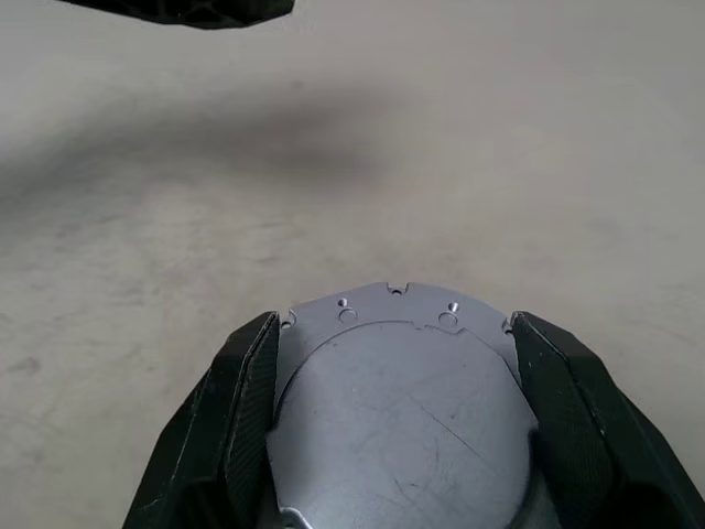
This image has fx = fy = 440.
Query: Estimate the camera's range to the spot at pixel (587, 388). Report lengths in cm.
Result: 7 centimetres
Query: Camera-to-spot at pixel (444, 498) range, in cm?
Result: 8 centimetres
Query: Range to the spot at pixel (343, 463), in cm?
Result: 8 centimetres
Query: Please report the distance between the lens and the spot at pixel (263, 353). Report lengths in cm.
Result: 9 centimetres
